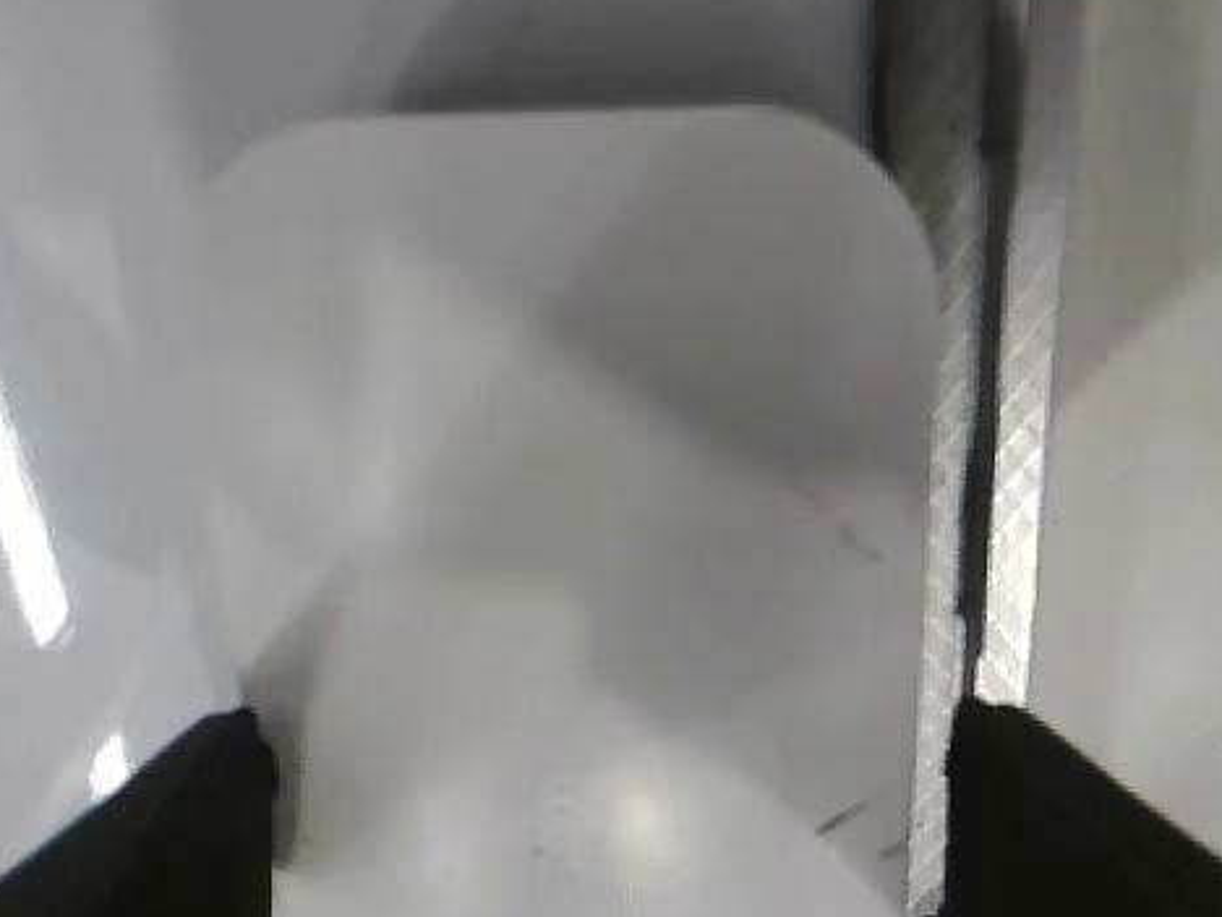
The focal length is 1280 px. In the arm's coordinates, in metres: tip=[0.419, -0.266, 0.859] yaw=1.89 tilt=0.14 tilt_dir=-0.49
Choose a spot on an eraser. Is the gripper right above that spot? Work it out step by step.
Eraser: pixel (578, 646)
Spot straight below the gripper: (599, 790)
Offset right in the picture ≈ -0.001 m
Offset up in the picture ≈ 0.019 m
Picture right, in the arm's axes = (cos(yaw), sin(yaw)) = (cos(1.89), sin(1.89)) = (-0.314, 0.949)
Picture up, in the arm's axes = (-sin(yaw), cos(yaw)) = (-0.949, -0.314)
Move = offset right × picture right + offset up × picture up = -0.001 × (-0.314, 0.949) + 0.019 × (-0.949, -0.314) = (-0.018, -0.007) m
Target = tip + move = (0.419, -0.266) + (-0.018, -0.007) = (0.401, -0.273) m
Length of the move = √((-0.018)² + (-0.007)²) = 0.019 m
Lined up (within 0.02 m)? 0.019 < 0.02, so yes
